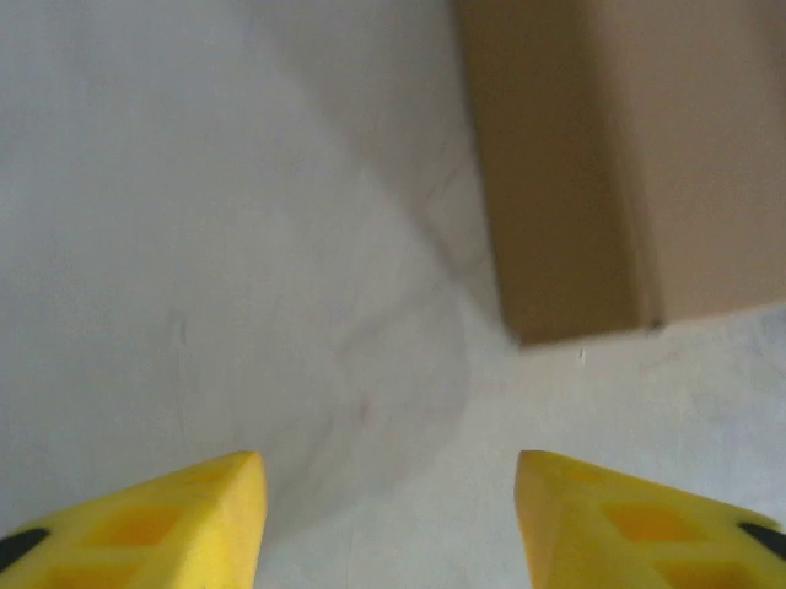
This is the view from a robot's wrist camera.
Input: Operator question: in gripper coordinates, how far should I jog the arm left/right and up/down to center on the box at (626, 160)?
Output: Right 59 millimetres, then up 51 millimetres
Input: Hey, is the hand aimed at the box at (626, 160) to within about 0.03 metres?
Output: No
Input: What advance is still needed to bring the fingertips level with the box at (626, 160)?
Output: Roughly 53 millimetres
